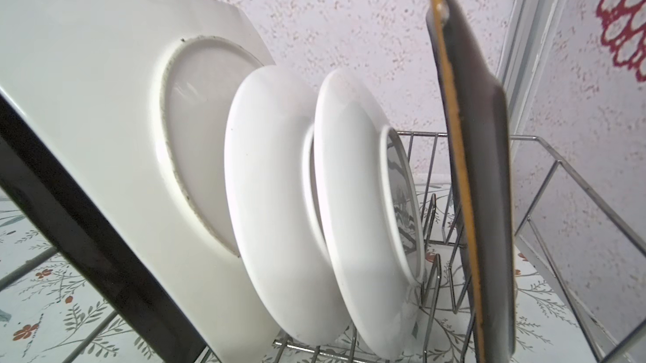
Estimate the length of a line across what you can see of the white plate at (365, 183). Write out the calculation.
True span: about 17.8 cm
Edges: (344, 70), (395, 358)
Apparent span = sqrt((395 - 344)^2 + (358 - 70)^2) = 292 px
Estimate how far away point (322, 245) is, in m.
0.19
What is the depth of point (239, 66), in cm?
21.8
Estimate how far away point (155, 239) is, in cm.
14.6
